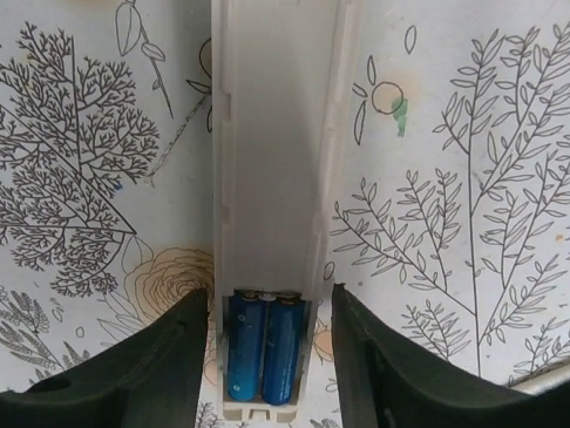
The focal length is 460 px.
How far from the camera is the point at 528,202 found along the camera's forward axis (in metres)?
0.135

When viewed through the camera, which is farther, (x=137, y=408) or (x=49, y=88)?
(x=49, y=88)

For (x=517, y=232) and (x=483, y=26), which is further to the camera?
(x=517, y=232)

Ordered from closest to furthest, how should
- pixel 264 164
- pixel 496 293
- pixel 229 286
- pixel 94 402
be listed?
1. pixel 94 402
2. pixel 264 164
3. pixel 229 286
4. pixel 496 293

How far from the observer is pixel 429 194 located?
0.134 m

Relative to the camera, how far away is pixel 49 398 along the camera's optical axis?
0.061 meters

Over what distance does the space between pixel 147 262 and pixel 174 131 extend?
0.046m

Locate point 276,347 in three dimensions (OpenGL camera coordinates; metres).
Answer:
(-0.003, -0.039, -0.131)

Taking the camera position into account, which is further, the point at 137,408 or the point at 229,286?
the point at 229,286

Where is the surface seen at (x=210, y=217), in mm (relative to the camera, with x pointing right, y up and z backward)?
(-22, -1, -138)

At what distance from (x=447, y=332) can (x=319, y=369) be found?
0.161 ft

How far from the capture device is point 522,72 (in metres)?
0.116

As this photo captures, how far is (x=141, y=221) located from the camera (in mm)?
139

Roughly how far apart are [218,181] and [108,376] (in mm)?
47

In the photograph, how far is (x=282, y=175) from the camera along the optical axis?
4.05 inches

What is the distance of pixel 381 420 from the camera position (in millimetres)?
79

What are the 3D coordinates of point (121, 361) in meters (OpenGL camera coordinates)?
(-0.031, -0.028, -0.084)

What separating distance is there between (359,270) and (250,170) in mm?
62

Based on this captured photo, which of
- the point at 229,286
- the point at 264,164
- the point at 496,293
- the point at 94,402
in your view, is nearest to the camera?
the point at 94,402

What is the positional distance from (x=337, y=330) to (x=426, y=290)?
3.8 cm

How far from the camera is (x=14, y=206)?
0.136 m

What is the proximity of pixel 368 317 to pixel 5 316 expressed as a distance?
0.427ft

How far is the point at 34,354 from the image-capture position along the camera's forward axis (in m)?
0.170
